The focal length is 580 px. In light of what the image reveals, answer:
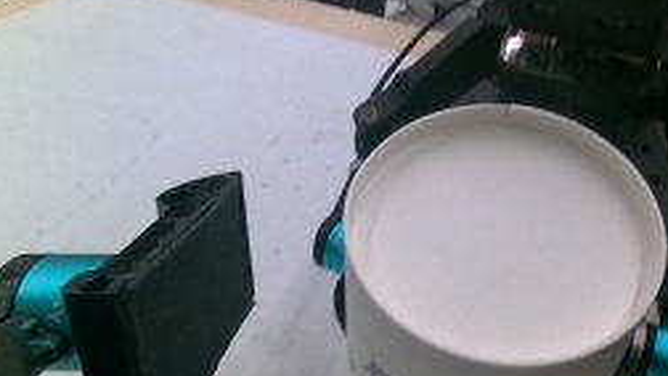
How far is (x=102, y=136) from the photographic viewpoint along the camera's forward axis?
379 mm

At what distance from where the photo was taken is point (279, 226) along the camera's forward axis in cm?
32.2

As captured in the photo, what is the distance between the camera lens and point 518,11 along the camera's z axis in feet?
0.507

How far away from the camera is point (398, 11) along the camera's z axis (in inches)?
87.42

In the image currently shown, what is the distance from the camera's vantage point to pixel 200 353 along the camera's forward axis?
0.086 meters

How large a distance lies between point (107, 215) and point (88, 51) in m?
0.199

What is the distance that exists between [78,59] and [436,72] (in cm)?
35.7

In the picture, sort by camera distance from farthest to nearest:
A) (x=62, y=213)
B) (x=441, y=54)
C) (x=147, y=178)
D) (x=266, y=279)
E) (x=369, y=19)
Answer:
(x=369, y=19), (x=147, y=178), (x=62, y=213), (x=266, y=279), (x=441, y=54)

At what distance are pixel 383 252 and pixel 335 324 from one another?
0.190m

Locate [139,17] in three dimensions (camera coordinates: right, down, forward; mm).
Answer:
(-164, -147, 527)

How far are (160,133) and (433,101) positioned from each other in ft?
0.811

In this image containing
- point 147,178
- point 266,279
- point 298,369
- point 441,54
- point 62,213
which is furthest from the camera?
point 147,178

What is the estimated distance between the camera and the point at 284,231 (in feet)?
1.049

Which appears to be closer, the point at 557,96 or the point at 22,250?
the point at 557,96

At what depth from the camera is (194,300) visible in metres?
0.084

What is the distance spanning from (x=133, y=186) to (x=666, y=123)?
278 mm

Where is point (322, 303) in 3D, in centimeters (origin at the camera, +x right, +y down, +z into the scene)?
(-0.5, 5.6, 28.0)

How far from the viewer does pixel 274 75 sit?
18.11 inches

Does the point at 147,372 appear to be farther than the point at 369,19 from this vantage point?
No

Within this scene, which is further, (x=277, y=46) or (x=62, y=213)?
(x=277, y=46)

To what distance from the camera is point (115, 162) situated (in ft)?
1.177

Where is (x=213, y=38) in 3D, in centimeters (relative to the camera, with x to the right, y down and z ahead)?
(-9.9, -12.6, 50.6)

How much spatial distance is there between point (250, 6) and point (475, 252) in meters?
0.559
